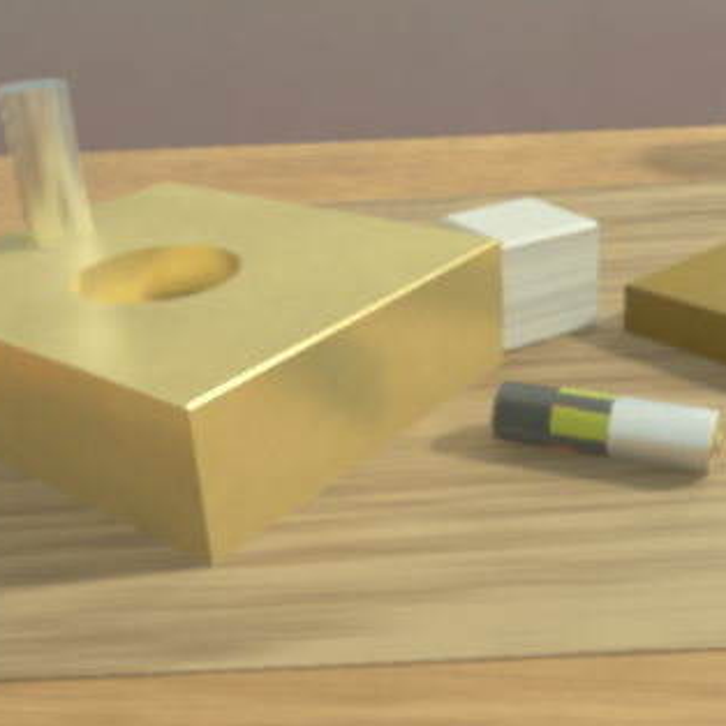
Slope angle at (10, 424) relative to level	90°
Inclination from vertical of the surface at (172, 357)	90°
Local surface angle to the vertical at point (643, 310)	0°
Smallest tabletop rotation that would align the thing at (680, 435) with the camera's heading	63°
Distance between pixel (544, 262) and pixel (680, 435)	79 millimeters
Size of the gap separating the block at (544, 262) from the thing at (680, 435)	39 millimeters
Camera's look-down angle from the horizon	25°
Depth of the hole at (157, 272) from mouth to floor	14 millimeters
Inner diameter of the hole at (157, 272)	44 millimeters
